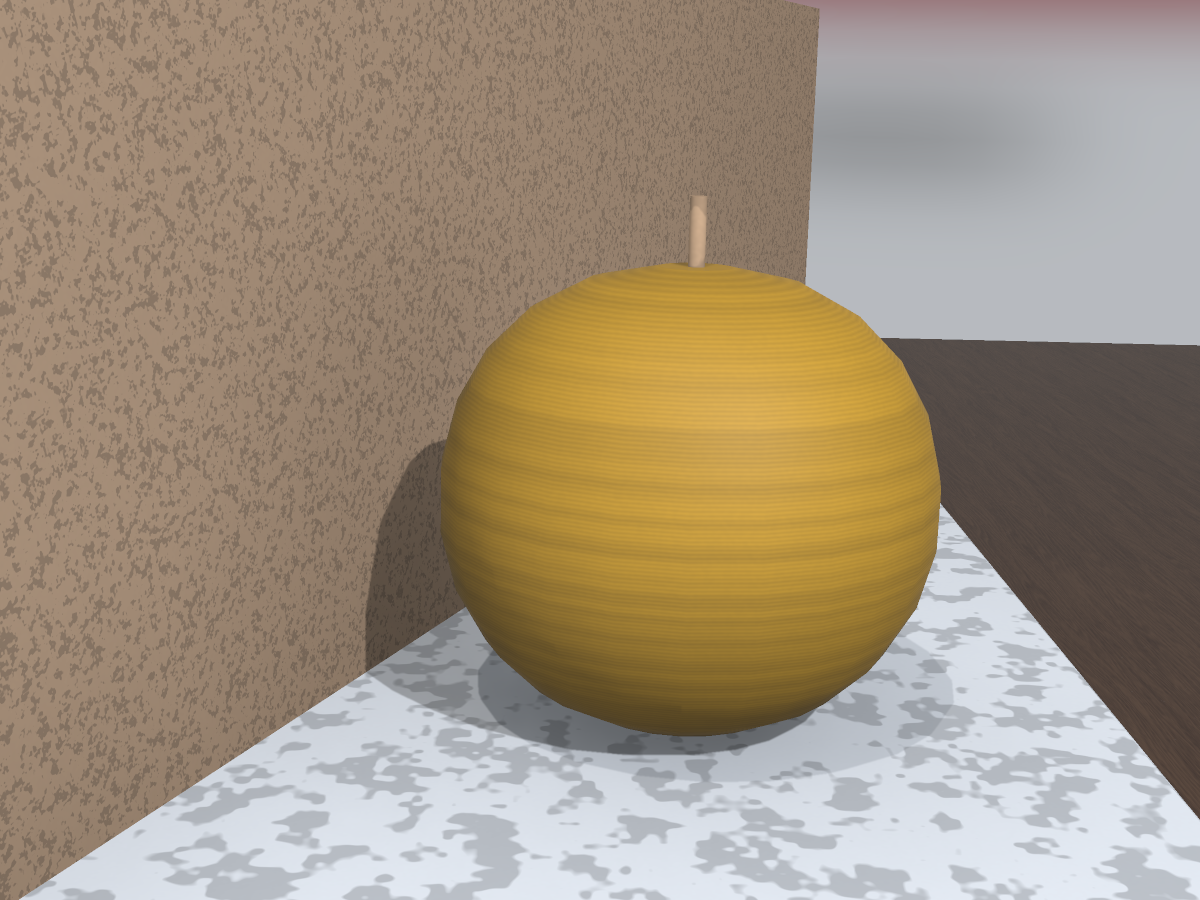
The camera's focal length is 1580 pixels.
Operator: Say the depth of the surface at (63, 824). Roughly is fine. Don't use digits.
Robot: nineteen centimetres
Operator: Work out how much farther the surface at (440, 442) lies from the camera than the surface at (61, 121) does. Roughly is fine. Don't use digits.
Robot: ten centimetres
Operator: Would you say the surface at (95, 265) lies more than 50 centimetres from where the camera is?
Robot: no
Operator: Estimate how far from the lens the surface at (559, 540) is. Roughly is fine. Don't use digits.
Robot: twenty-one centimetres
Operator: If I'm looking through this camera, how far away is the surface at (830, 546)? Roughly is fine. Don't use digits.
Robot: twenty-one centimetres
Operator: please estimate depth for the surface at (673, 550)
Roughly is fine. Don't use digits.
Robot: twenty centimetres
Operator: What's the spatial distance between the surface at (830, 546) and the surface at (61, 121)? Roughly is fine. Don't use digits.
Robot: eleven centimetres
